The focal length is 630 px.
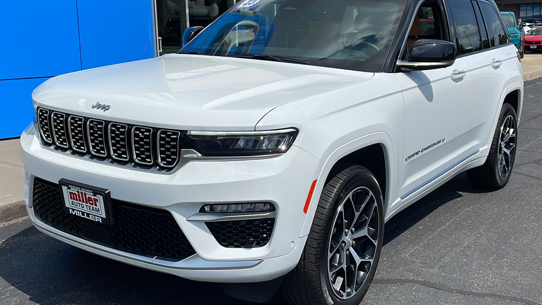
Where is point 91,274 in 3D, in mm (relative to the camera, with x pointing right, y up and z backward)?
(-1152, -785, -4102)

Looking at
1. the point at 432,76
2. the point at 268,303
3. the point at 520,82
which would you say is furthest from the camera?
the point at 520,82

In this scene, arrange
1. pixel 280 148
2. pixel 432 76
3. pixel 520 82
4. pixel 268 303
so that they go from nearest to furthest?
pixel 280 148, pixel 268 303, pixel 432 76, pixel 520 82

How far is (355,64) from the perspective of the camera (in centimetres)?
396

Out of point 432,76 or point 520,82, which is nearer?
point 432,76

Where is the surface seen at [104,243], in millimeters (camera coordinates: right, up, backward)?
(-857, -469, -3275)

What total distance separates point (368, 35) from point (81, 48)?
19.9 feet

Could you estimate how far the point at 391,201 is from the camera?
3.96 m

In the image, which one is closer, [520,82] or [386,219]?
[386,219]

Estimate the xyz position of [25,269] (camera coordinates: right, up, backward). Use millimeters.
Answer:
(-1634, -779, -4260)

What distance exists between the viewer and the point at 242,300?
11.7 feet

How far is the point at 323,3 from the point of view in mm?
4560

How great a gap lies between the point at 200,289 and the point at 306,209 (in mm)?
1152

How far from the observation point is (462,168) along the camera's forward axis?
5140 mm

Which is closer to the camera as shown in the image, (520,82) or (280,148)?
(280,148)

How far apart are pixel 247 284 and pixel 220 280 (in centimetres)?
27

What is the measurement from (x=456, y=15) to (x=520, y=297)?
2.43m

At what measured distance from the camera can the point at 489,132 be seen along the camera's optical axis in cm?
557

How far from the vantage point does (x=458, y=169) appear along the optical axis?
5041 millimetres

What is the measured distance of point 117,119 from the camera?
10.2ft

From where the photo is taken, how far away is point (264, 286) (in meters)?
3.24

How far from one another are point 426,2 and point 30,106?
6.12m

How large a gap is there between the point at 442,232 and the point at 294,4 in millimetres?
2101
